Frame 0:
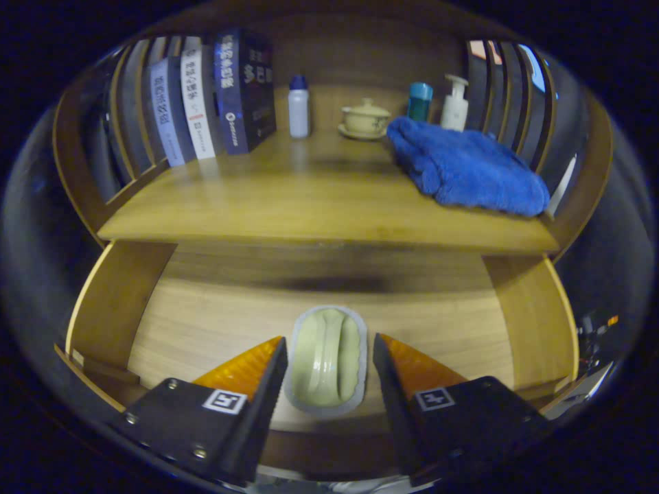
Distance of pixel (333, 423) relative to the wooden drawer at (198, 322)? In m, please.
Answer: 0.203
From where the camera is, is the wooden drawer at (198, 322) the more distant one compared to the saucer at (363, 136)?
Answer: no
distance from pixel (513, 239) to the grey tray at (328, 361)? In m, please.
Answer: 0.210
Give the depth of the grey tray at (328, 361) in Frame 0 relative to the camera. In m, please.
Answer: 0.158
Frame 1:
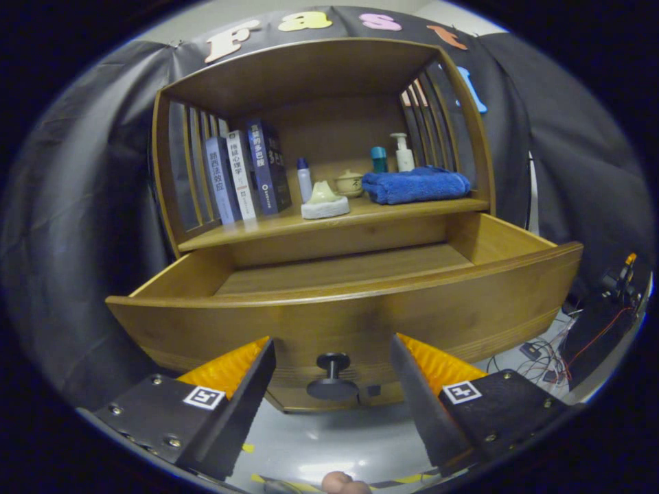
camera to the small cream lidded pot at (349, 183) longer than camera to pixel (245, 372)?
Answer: yes
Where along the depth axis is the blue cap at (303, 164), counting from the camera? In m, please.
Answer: 0.524
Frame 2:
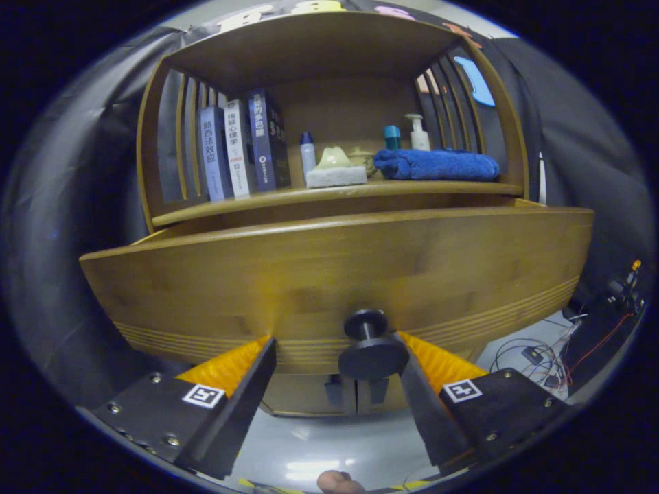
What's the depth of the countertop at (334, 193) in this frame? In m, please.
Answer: 0.235
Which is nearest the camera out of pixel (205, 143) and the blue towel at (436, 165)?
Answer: blue towel at (436, 165)
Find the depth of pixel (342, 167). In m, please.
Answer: 0.240
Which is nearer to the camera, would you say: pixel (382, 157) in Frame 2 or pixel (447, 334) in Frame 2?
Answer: pixel (447, 334) in Frame 2
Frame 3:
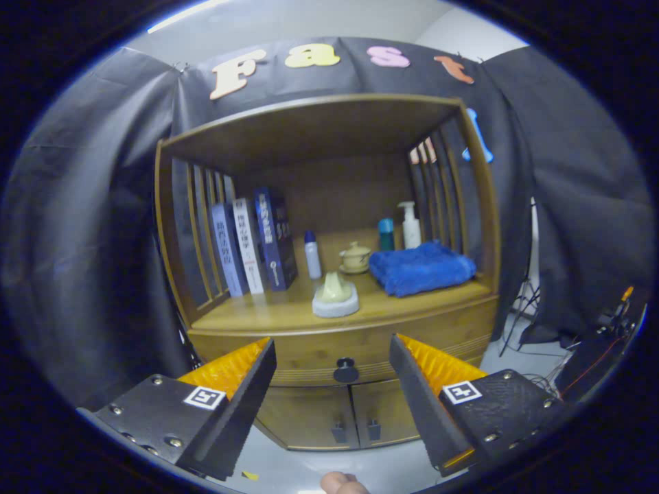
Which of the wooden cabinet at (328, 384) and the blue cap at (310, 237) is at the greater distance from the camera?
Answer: blue cap
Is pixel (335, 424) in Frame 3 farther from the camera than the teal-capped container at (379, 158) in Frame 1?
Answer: no
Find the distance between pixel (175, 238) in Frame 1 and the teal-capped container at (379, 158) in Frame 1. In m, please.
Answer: 0.489
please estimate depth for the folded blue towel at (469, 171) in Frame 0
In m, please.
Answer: 0.157
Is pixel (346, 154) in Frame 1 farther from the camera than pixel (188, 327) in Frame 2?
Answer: yes
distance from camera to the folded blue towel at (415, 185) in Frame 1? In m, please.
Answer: 0.334
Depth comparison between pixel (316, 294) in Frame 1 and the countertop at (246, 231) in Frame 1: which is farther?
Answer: countertop at (246, 231) in Frame 1
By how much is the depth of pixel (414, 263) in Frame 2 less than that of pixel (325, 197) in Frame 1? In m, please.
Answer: 0.195
